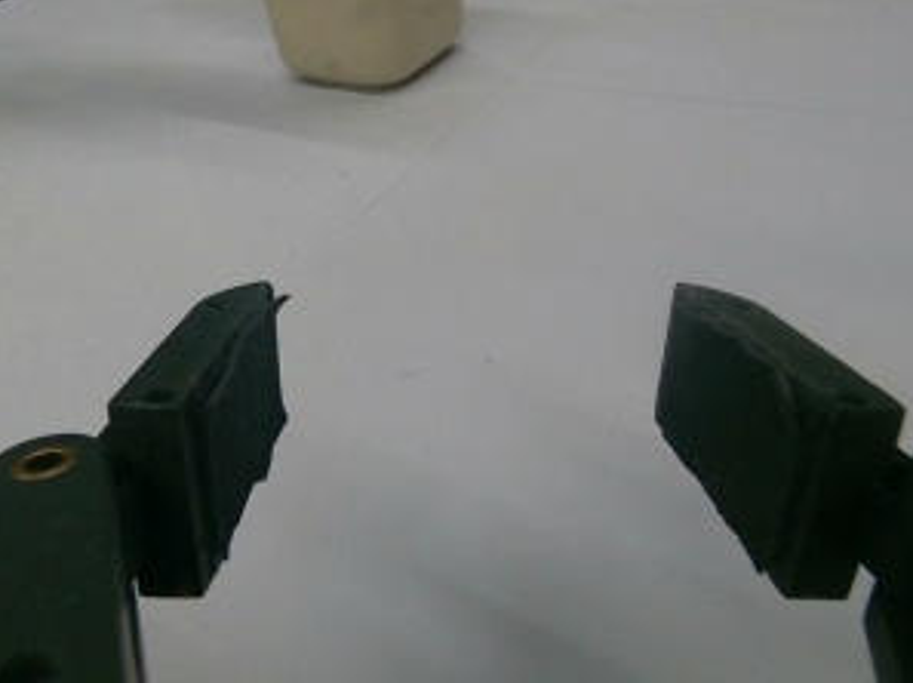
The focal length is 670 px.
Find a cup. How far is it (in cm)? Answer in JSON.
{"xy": [361, 4], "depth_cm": 29.3}
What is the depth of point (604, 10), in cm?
37.4
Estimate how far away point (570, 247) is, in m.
0.21
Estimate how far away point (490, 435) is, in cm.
16.2
